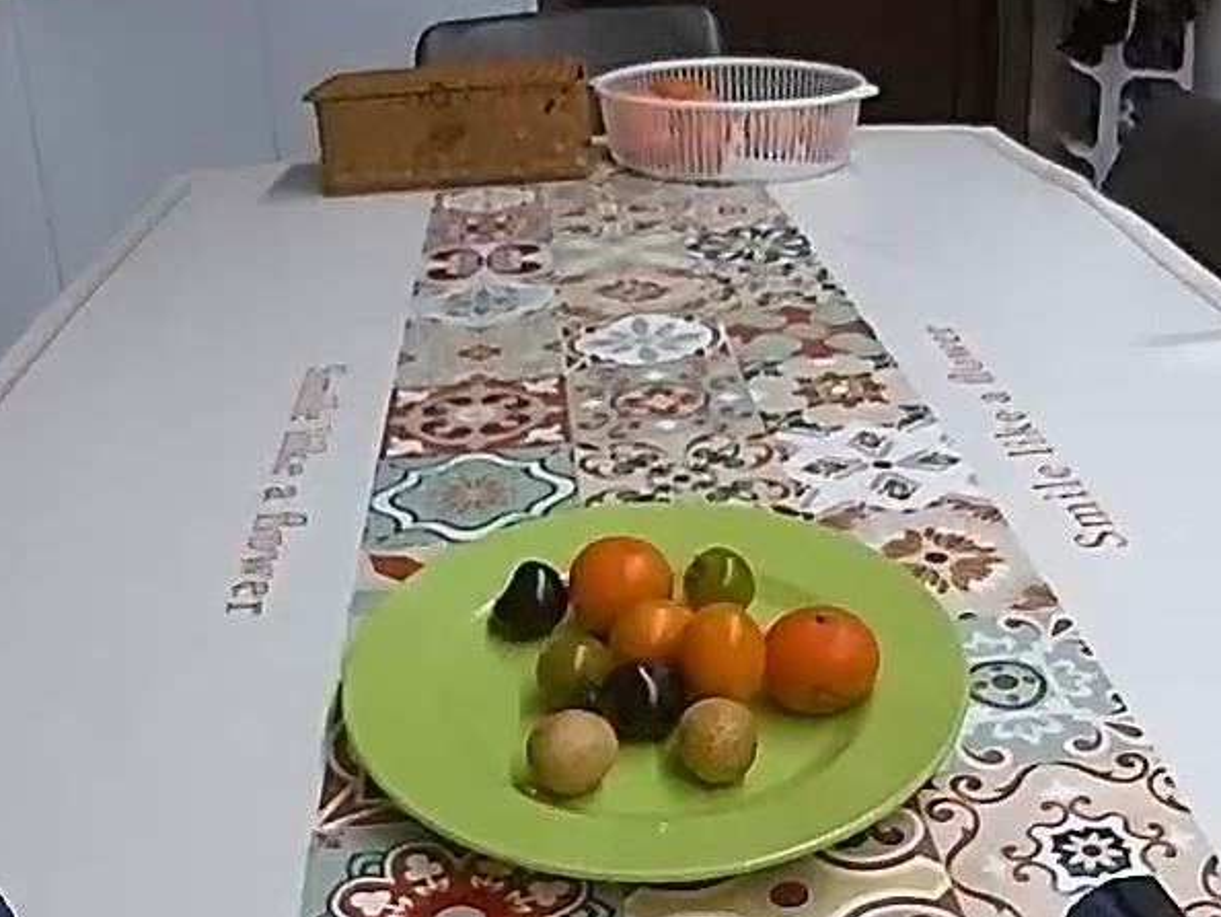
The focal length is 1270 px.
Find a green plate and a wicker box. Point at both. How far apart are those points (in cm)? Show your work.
Green plate: pixel (445, 702), depth ~ 44.5 cm
Wicker box: pixel (502, 116), depth ~ 111.3 cm
Difference in the image plane ~ 43.6 cm
Depth difference = 111.3 - 44.5 = 66.8 cm
Total distance = sqrt(difference in the image plane**2 + depth difference**2) = sqrt(43.6**2 + 66.8**2) = 79.8 cm
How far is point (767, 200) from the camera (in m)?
1.038
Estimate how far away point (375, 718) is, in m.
0.426
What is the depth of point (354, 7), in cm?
196.1
